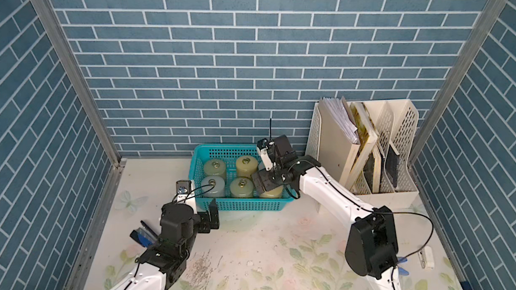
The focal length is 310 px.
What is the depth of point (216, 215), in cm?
77.5
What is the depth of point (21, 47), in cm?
76.9
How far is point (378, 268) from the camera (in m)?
0.62
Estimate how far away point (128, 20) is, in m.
0.87
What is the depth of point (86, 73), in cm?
99.1
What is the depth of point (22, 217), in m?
0.76
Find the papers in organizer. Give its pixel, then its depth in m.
(337, 109), 0.963 m
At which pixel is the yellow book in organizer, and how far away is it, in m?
(363, 136), 0.944 m
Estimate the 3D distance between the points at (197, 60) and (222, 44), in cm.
9.5
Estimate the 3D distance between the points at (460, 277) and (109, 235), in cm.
113.4
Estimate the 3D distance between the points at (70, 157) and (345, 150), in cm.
84.2
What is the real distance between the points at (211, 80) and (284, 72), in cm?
23.9
